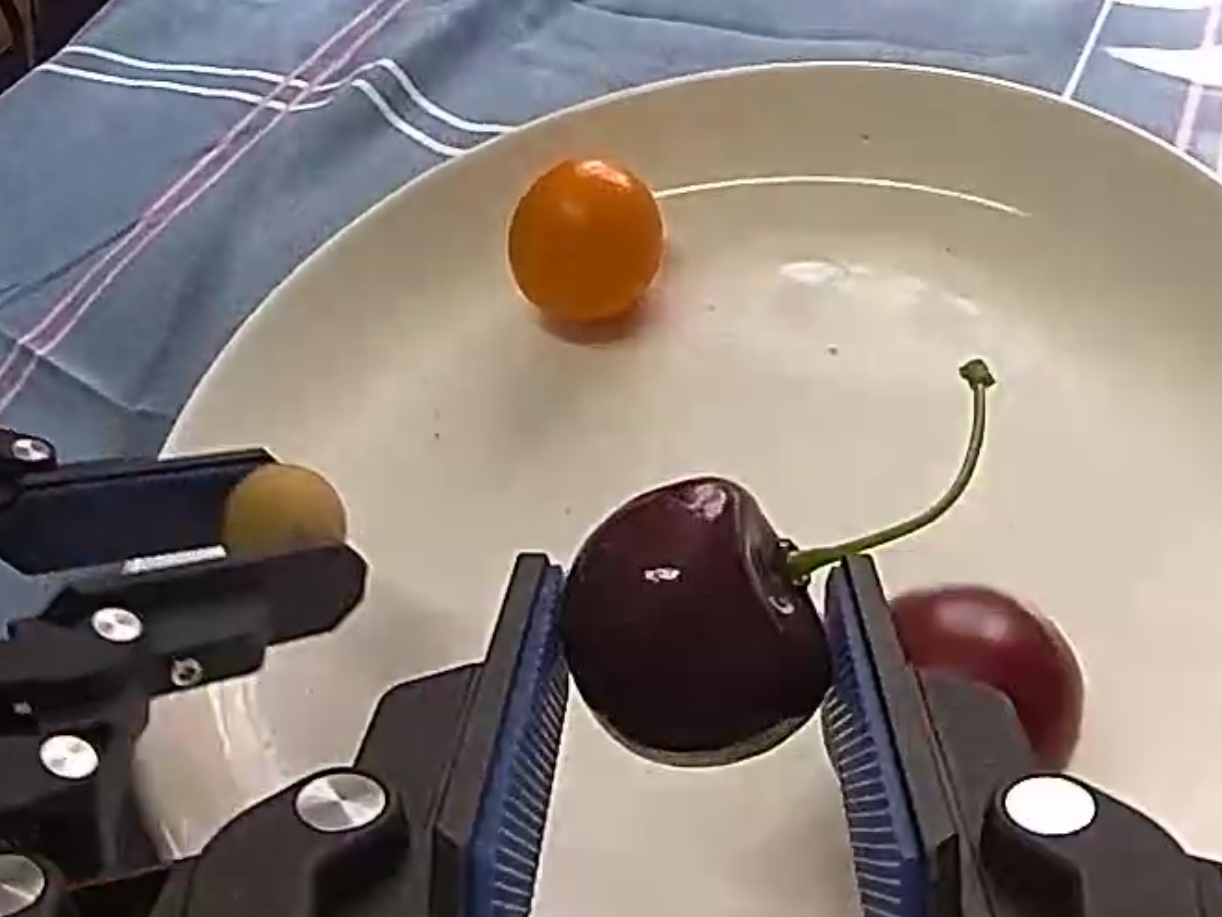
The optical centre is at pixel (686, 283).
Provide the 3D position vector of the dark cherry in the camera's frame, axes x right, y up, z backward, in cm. (0.0, -3.2, -11.2)
